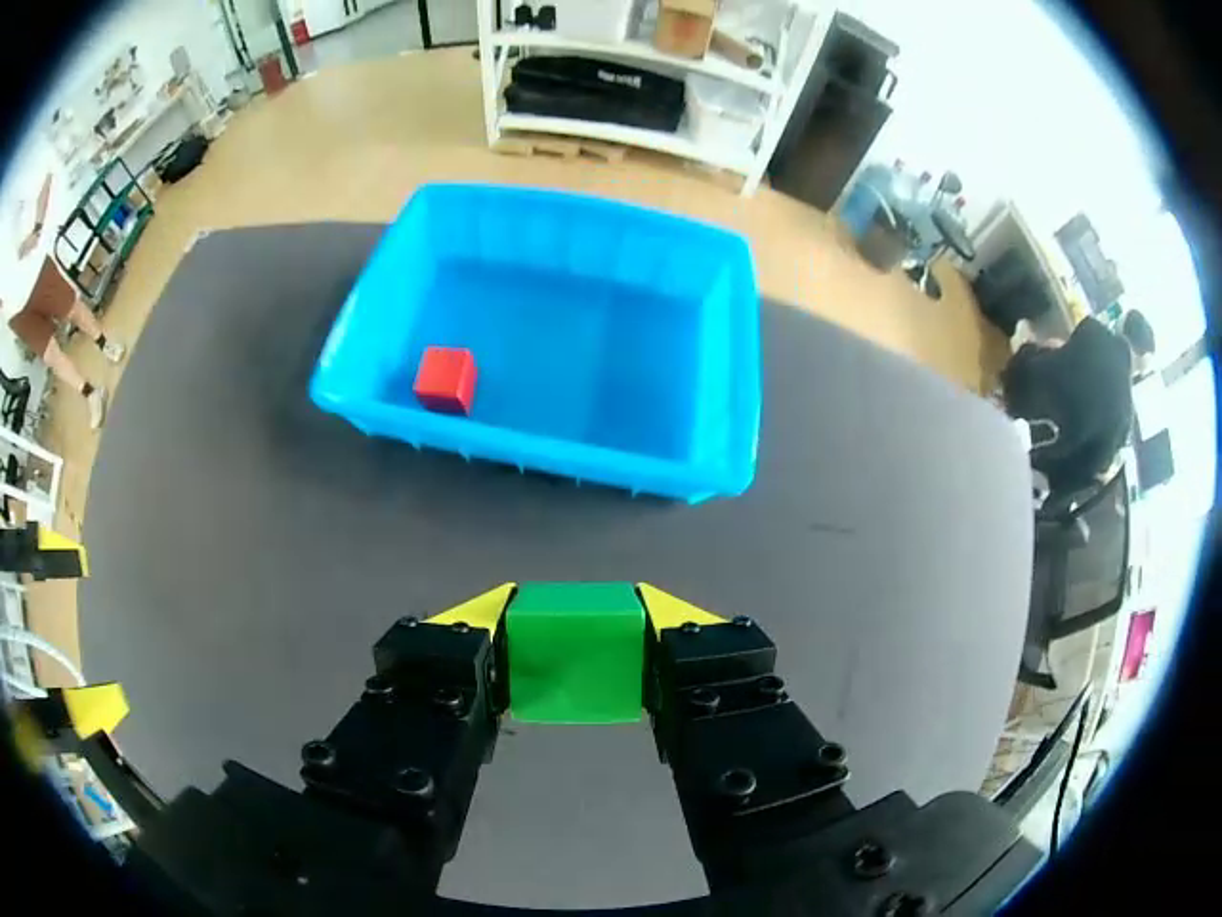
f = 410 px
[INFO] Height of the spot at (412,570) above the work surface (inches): 0
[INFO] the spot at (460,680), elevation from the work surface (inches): 6
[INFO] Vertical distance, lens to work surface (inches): 9
